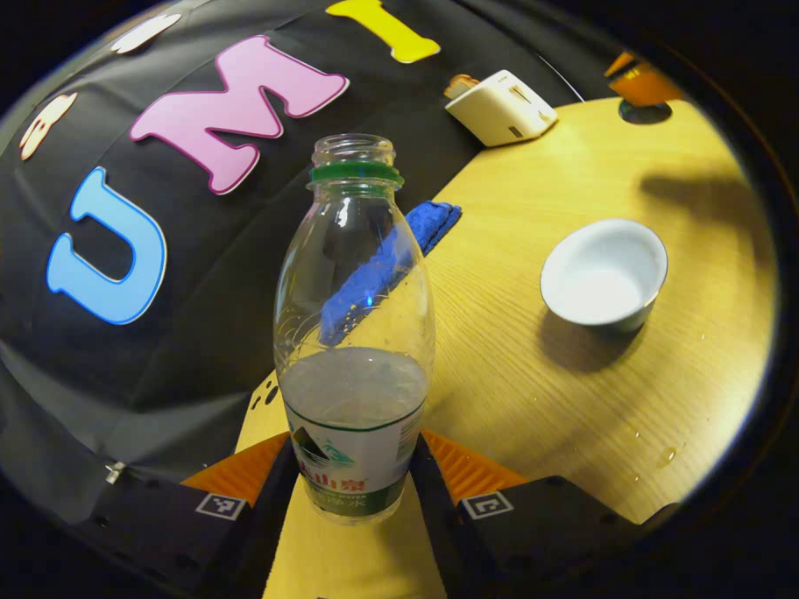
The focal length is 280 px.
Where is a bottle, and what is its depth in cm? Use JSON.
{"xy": [352, 312], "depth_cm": 8.4}
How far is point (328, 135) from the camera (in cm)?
43.0
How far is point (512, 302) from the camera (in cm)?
24.1
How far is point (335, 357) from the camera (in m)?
0.09
